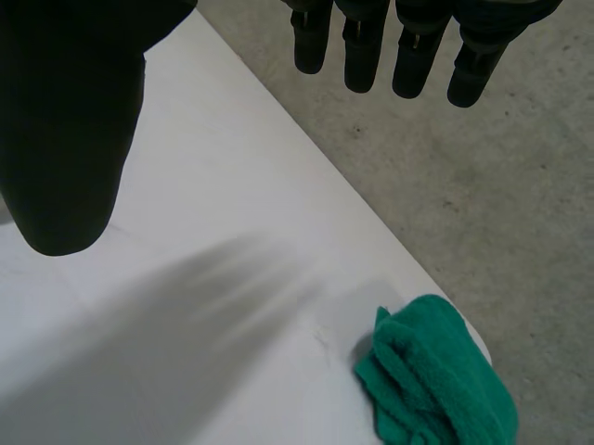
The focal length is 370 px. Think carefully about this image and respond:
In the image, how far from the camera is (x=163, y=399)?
0.200 m

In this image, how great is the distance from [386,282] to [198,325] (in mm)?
317

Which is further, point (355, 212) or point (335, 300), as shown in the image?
point (355, 212)

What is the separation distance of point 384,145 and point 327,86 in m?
0.152

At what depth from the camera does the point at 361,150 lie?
667mm

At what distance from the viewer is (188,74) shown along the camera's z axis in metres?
0.504

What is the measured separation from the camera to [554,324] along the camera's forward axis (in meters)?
0.585

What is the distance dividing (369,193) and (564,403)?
47.6cm

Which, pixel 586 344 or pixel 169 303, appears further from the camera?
pixel 586 344

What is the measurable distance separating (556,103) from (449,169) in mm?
170

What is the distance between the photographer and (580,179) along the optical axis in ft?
1.749

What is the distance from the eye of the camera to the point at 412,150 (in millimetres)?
628

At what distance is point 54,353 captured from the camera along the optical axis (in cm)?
17.8

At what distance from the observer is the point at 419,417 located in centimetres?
27.8

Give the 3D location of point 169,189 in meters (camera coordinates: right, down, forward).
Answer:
(-0.108, -0.026, 0.316)

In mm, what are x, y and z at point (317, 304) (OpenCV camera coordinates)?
(23, 83, 355)

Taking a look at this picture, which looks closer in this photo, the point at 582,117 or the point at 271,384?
the point at 271,384

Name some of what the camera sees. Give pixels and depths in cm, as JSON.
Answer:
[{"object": "green cloth", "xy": [436, 380], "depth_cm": 27.6}]
